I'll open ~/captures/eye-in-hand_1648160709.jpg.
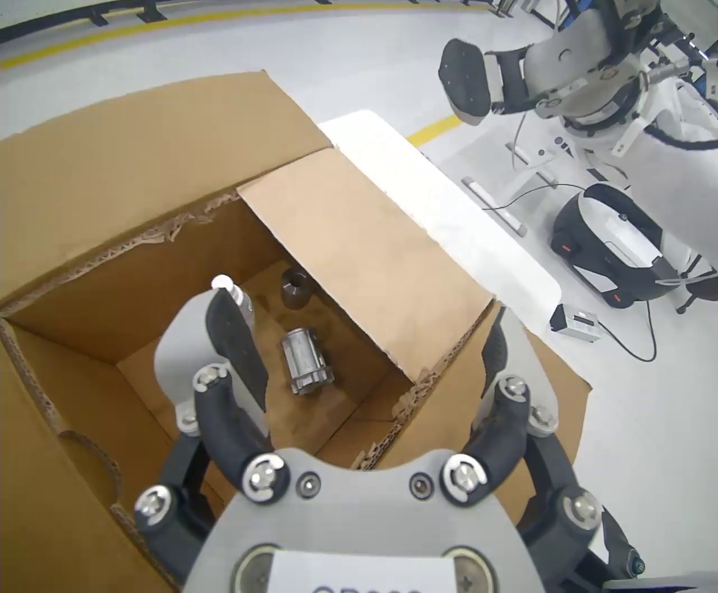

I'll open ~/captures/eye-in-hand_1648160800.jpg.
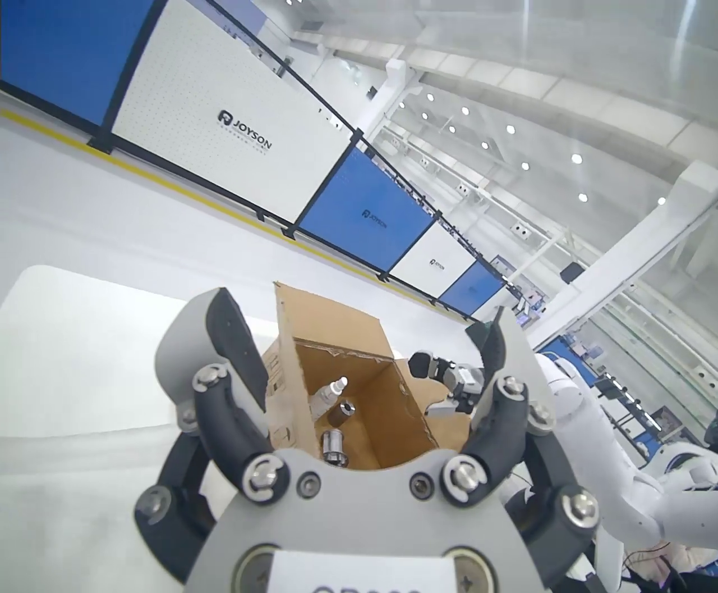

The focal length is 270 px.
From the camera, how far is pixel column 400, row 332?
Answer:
Around 2.811 m.
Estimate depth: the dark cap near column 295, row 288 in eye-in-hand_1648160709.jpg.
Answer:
Approximately 0.314 m.
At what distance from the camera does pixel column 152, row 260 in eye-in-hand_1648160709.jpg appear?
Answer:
It's roughly 0.216 m from the lens.
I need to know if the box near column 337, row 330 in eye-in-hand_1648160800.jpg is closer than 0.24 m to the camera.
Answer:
No.
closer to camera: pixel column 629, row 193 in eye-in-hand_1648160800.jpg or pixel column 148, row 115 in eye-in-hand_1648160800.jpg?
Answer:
Pixel column 148, row 115 in eye-in-hand_1648160800.jpg.
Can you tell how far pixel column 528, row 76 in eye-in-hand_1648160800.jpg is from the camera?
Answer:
About 4.582 m.
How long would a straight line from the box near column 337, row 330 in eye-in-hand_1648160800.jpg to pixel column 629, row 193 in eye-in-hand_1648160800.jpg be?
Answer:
6.826 m
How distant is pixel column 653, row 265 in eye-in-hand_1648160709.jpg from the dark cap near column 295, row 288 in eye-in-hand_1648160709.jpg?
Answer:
About 1.816 m.
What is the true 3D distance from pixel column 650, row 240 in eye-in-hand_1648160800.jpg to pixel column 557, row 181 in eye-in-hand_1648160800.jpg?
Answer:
Approximately 2.436 m.
